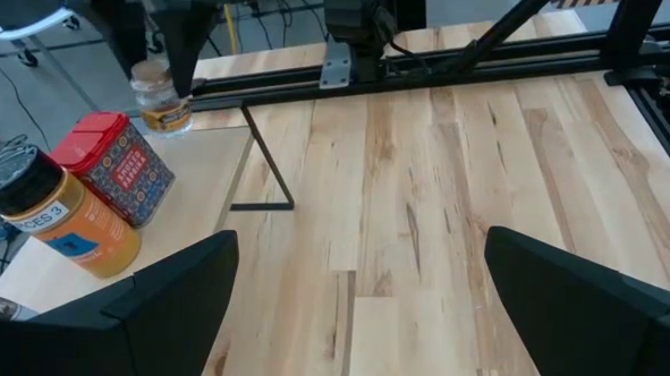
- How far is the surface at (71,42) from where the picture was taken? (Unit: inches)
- Its depth is about 117.1in.
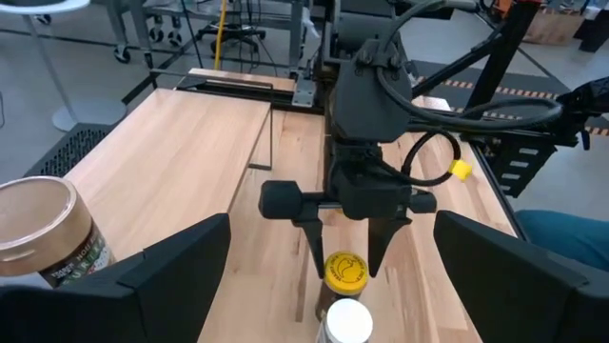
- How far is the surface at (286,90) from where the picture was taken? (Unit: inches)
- Its depth is about 34.2in.
